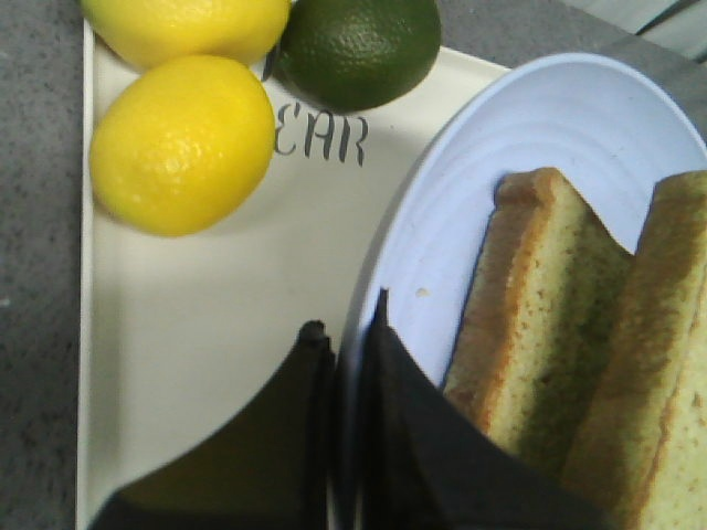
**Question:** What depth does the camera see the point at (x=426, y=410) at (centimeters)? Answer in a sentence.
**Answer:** Looking through the camera, the point at (x=426, y=410) is about 8.4cm away.

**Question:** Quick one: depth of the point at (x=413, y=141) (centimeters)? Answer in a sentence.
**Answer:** The point at (x=413, y=141) has a depth from the camera of 33.2cm.

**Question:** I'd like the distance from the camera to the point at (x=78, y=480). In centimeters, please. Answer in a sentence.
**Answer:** Measured from the camera, the point at (x=78, y=480) is 17.7cm away.

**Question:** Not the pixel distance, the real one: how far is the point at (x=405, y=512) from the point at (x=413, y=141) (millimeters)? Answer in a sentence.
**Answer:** The point at (x=405, y=512) and the point at (x=413, y=141) sit about 286mm from each other.

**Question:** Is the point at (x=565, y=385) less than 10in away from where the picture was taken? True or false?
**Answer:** True.

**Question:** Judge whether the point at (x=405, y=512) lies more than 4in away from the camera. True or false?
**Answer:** False.

